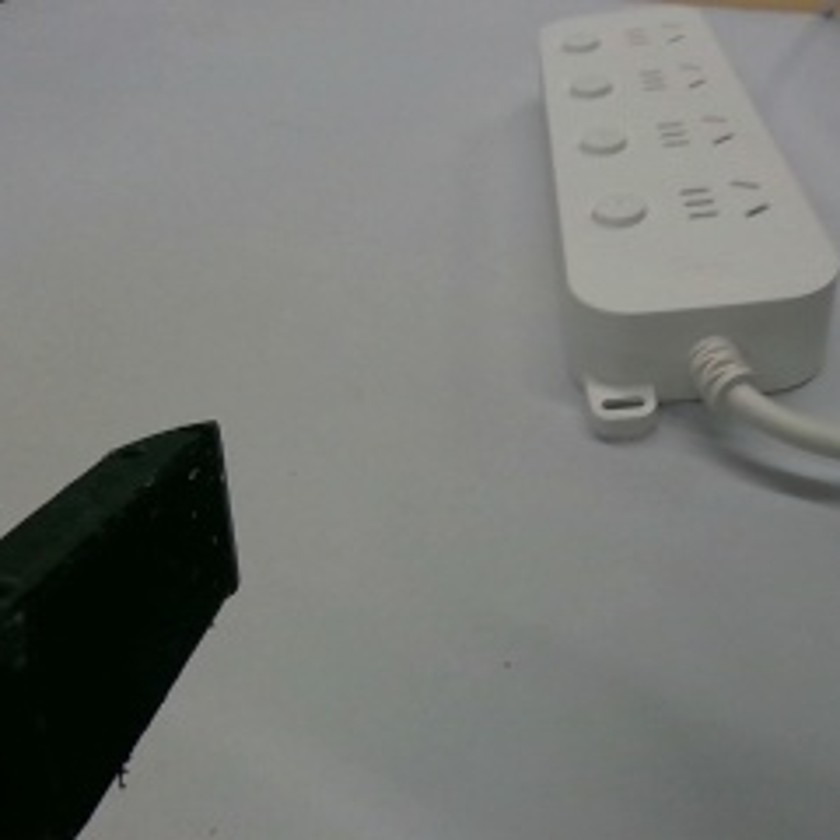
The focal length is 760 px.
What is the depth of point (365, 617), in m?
0.163
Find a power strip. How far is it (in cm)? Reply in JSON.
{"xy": [701, 253], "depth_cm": 18.9}
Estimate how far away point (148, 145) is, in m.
0.362
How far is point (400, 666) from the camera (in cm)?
15.4
